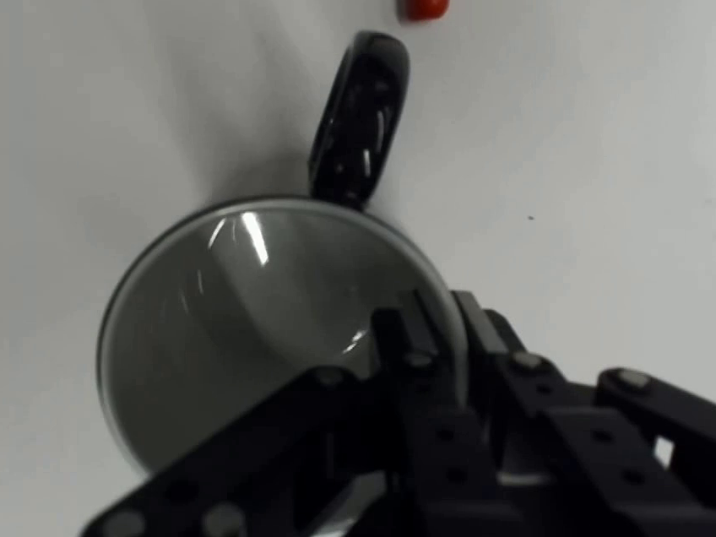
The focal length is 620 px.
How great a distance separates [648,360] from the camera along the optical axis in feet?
0.975

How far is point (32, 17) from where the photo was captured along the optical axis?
0.798 feet

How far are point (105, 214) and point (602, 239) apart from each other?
21.8 cm

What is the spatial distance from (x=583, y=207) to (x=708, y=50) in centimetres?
7.6

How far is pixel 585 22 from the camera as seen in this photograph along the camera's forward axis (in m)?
0.250

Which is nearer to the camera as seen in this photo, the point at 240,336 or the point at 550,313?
the point at 240,336

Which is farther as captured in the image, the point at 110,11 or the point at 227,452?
the point at 110,11

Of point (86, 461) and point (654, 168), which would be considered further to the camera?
point (86, 461)

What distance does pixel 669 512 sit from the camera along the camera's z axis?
0.083m

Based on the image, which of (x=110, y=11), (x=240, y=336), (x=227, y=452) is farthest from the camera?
(x=110, y=11)

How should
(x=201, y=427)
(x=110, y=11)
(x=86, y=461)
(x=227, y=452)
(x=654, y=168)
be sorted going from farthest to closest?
1. (x=86, y=461)
2. (x=654, y=168)
3. (x=110, y=11)
4. (x=201, y=427)
5. (x=227, y=452)

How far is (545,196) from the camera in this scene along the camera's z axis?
271 mm

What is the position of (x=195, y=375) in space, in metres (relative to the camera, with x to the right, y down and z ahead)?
(-0.054, 0.035, 0.202)

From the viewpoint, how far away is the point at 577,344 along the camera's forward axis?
0.294 m

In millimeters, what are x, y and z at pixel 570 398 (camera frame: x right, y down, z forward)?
(40, 25, 120)

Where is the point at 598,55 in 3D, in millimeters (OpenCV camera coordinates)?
(96, -85, 254)

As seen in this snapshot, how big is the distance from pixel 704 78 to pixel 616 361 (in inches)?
5.02

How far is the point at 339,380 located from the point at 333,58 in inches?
6.68

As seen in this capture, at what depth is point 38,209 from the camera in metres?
0.266

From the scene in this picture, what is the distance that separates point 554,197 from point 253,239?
133 mm

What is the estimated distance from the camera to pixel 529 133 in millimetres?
263

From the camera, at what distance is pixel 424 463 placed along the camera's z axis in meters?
0.093

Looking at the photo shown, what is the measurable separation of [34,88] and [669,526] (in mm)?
267
